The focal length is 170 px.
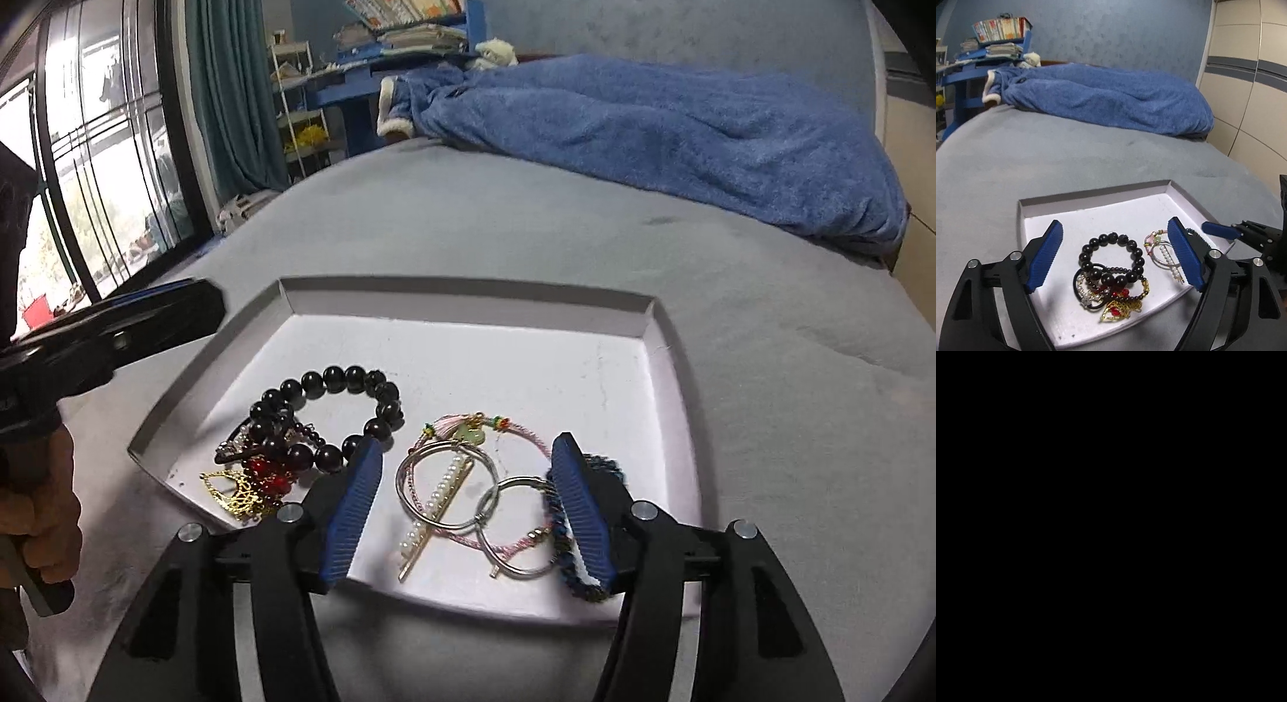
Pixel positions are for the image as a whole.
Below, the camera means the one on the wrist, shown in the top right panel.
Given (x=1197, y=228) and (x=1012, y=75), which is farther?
(x=1012, y=75)

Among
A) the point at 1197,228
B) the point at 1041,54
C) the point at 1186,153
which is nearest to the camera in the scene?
the point at 1197,228

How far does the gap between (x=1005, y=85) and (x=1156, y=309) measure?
1013 mm

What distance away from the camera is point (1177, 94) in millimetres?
892

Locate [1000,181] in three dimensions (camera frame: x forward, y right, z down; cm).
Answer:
(27.8, -22.2, 1.0)

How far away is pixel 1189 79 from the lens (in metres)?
1.61

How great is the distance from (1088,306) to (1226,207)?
15.94 inches

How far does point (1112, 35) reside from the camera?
3.999 ft

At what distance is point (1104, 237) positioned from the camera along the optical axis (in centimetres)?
21.3

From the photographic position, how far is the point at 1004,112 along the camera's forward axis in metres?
0.60

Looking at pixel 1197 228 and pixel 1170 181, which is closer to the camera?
pixel 1197 228

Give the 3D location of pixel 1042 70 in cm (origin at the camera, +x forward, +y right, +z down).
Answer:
(92.7, -49.2, -73.9)

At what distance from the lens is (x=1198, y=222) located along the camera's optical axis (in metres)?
0.28

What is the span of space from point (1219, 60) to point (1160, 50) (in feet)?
2.33

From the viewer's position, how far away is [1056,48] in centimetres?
119.2

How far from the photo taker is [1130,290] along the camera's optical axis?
0.16 metres

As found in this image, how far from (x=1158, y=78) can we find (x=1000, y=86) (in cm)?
100.5
